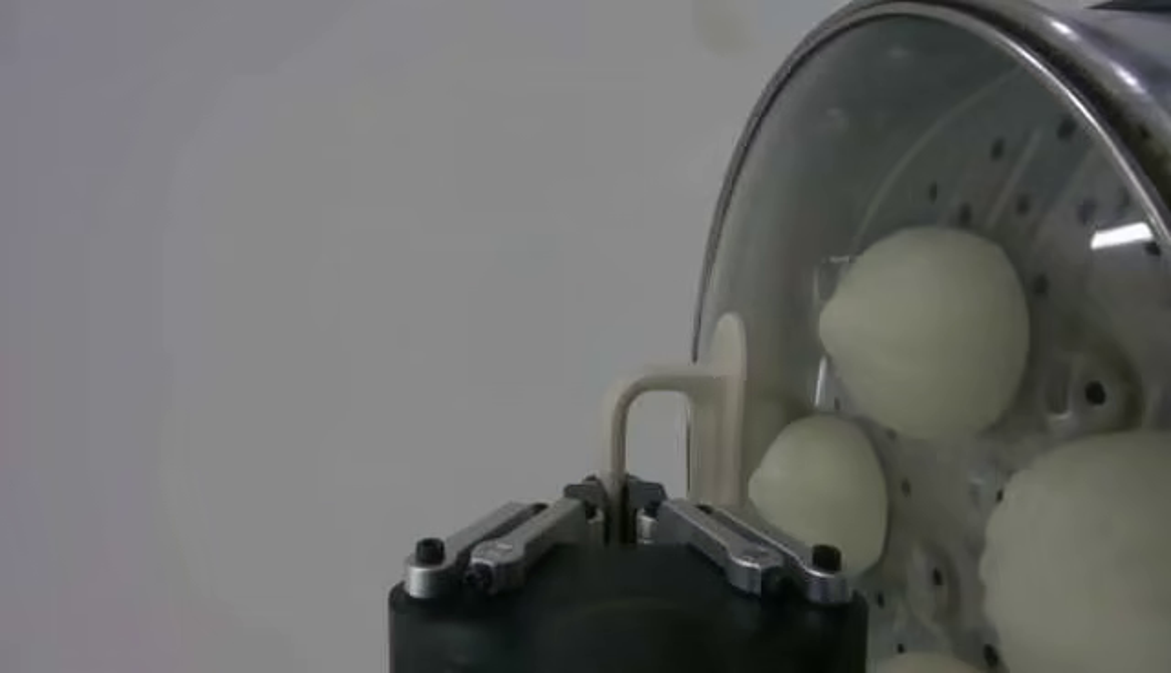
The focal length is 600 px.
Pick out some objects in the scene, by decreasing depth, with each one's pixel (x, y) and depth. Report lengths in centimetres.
- white steamed bun: [820, 480], 27.0 cm
- white steamed bun: [926, 330], 19.4 cm
- white steamed bun: [1076, 558], 13.3 cm

